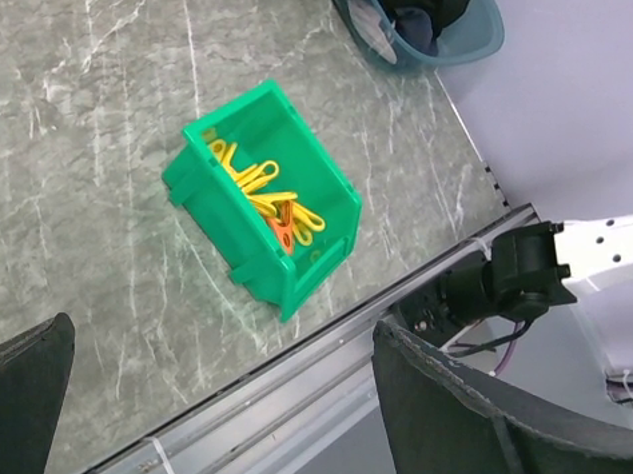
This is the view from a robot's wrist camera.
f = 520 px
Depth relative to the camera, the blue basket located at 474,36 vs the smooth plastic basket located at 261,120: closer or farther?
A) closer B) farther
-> B) farther
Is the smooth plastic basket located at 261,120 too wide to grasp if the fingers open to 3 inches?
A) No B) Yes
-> B) Yes
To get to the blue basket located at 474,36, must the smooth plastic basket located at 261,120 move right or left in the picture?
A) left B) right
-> B) right
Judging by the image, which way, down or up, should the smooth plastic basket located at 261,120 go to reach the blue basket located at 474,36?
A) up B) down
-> A) up
